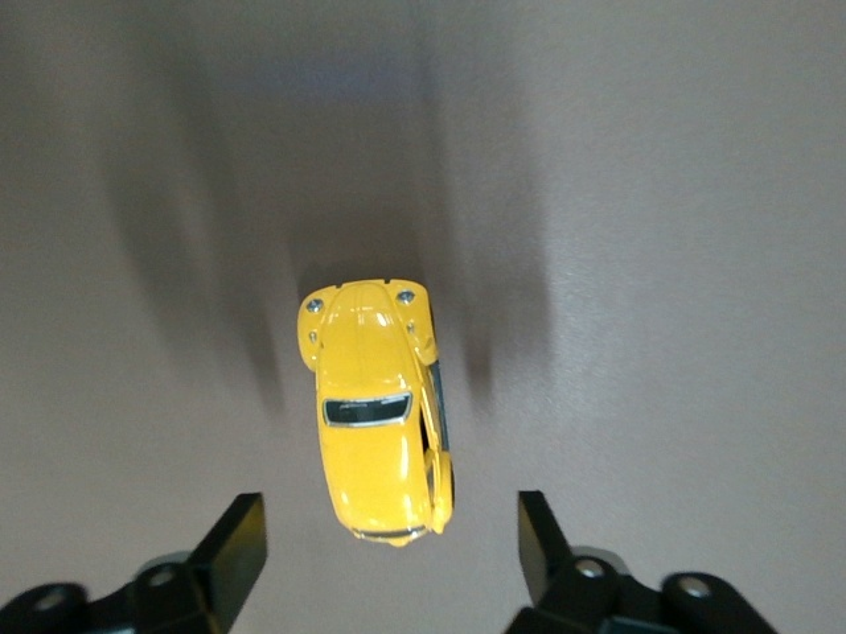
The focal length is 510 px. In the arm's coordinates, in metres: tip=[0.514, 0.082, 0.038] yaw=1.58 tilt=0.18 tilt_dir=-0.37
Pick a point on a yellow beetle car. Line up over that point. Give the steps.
Yellow beetle car: pixel (378, 422)
Spot straight below the gripper: (392, 505)
Error right in the picture: about -0.003 m
Error up in the picture: about 0.031 m
Picture right, in the arm's axes = (cos(yaw), sin(yaw)) = (cos(1.58), sin(1.58)) = (-0.009, 1.000)
Picture up, in the arm's axes = (-sin(yaw), cos(yaw)) = (-1.000, -0.009)
Move = error right * picture right + error up * picture up = -0.003 * (-0.009, 1.000) + 0.031 * (-1.000, -0.009) = (-0.031, -0.003) m
Target = tip + move = (0.514, 0.082) + (-0.031, -0.003) = (0.483, 0.079) m
Distance to move = sqrt((-0.031)^2 + (-0.003)^2) = 0.031 m
Lined up already (within 0.02 m)? 0.031 >= 0.02, so no
